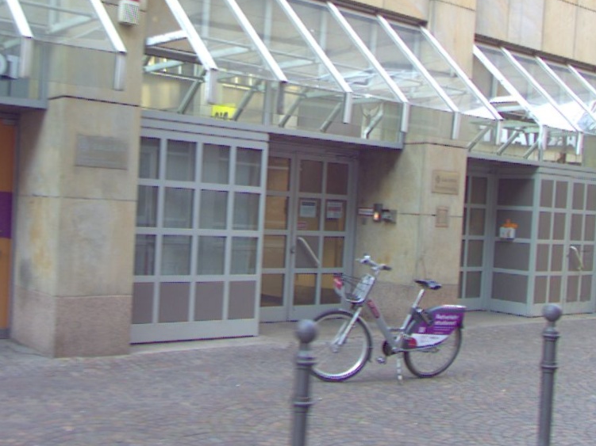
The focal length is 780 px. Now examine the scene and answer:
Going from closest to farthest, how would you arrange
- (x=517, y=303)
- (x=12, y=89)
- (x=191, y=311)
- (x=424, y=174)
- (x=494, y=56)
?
(x=12, y=89), (x=191, y=311), (x=424, y=174), (x=494, y=56), (x=517, y=303)

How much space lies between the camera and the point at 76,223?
7103 mm

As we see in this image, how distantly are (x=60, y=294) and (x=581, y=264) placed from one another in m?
10.1

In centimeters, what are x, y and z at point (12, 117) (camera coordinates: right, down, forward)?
(-291, -105, 764)

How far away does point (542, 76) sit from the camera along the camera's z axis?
1294 centimetres

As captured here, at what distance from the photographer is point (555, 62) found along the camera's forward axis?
13068mm

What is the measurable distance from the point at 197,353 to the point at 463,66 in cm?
556

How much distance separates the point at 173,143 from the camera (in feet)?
27.7

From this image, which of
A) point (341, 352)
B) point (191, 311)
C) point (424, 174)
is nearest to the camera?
point (341, 352)

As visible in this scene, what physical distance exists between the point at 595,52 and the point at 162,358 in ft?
31.1

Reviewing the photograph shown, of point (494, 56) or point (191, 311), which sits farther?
point (494, 56)

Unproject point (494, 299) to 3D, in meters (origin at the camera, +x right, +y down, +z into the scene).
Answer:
(3.11, 1.20, 13.58)

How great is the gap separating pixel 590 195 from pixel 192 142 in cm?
848

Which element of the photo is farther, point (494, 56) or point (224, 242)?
point (494, 56)

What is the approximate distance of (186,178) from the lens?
8.40 metres

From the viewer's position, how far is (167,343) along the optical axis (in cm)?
812

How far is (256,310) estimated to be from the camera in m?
10.3

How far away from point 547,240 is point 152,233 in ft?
25.4

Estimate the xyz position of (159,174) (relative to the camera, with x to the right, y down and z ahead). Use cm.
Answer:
(-147, -49, 817)

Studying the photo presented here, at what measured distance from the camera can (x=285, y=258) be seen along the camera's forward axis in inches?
417

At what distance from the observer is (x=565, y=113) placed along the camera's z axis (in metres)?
13.0

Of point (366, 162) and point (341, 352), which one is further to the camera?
point (366, 162)

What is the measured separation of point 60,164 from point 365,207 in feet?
17.3
